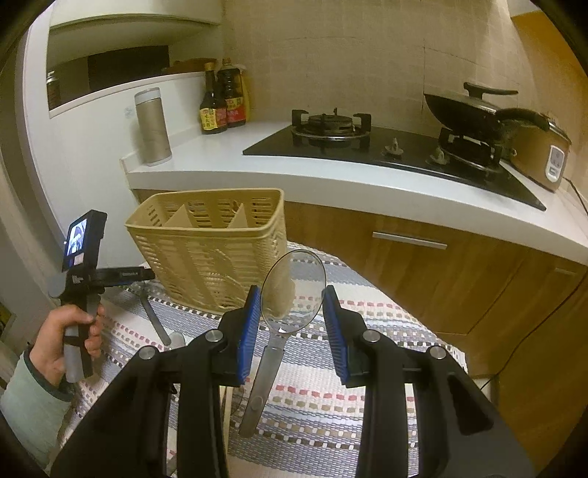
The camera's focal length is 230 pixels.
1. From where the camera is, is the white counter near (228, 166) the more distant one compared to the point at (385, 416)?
yes
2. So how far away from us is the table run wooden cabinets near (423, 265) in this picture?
38.5 cm
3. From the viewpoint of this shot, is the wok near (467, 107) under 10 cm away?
no
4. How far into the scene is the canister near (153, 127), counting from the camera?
42.1 cm
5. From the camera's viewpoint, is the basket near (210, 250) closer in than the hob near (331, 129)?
yes
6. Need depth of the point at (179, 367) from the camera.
6.3 cm
